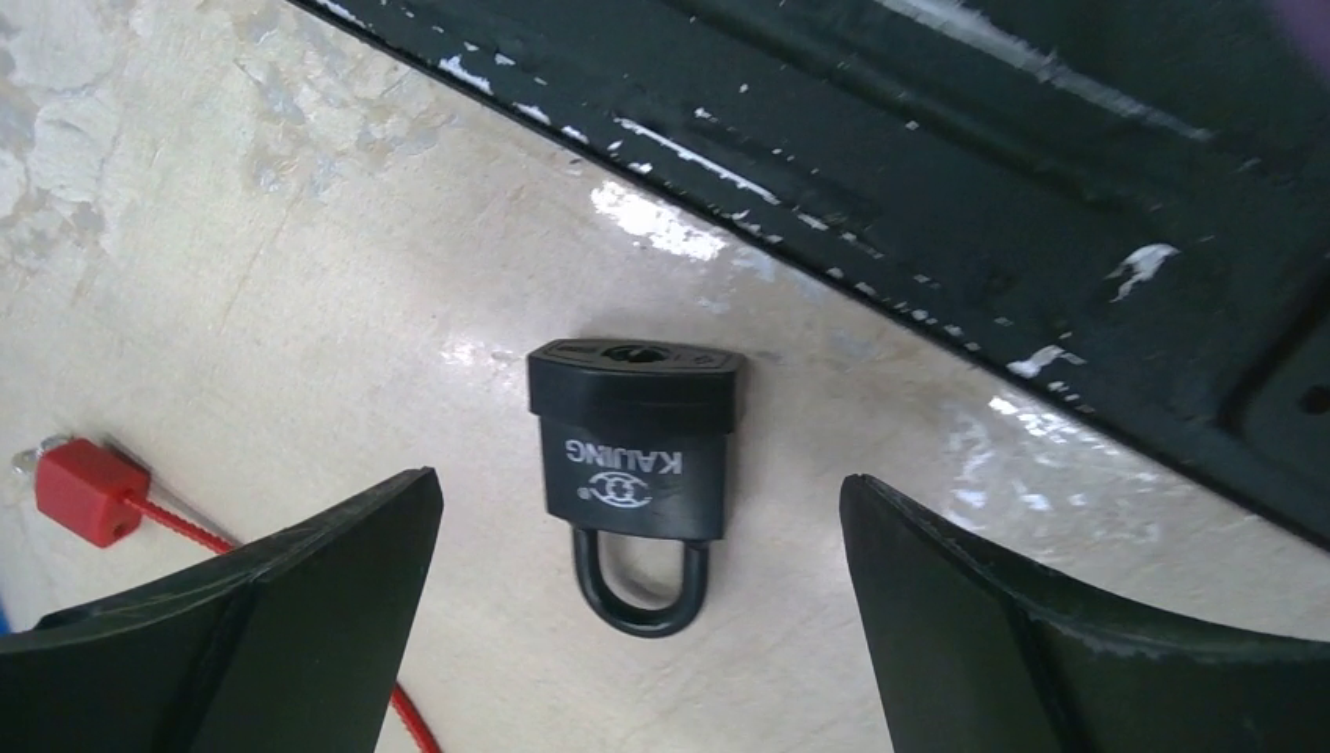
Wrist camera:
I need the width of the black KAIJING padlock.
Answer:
5.1 cm
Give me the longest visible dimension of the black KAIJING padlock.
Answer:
8.6 cm
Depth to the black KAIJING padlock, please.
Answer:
16.6 cm
